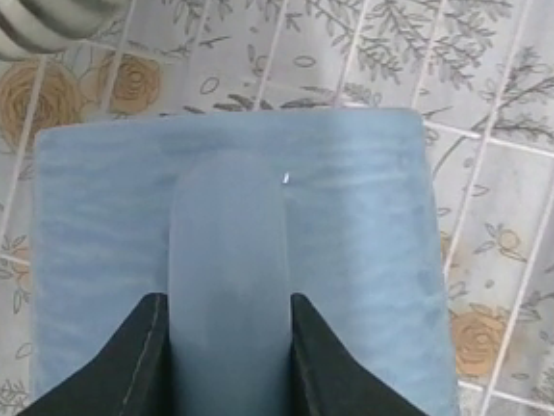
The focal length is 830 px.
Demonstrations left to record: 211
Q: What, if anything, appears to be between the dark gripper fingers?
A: a smooth, rounded blue-grey object
Q: Looking at this photo, what's the depth of the spot at (349, 232)? I need it in mm.
A: 159 mm
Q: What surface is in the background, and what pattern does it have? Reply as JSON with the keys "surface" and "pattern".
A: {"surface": "tiles", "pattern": "flowers and leaves"}
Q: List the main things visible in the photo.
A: blue rectangular item, rounded blue-grey object, dark gripper fingers, ribbed pale object, patterned tiles
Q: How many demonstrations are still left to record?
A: There are 211 demonstrations left to record.
